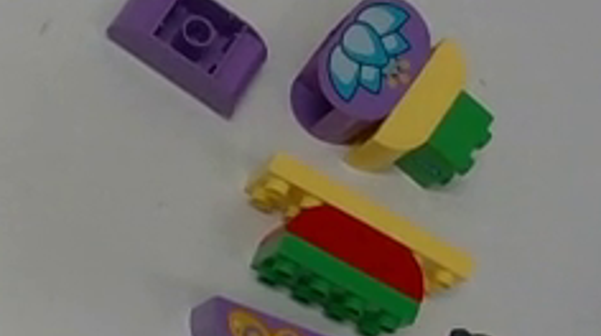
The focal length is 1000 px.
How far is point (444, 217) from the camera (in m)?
0.447
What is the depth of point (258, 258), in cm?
40.6
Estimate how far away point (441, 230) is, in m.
0.445
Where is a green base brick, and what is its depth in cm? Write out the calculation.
Position in the image: (289, 263)
Edge pixels: (261, 249), (400, 324)
Size in the image = sqrt((400 - 261)^2 + (324 - 249)^2) = 158 px
Real size: about 6.3 cm
Depth = focal length * real size / size in the image = 1000 * 6.3 / 158 = 39.9 cm
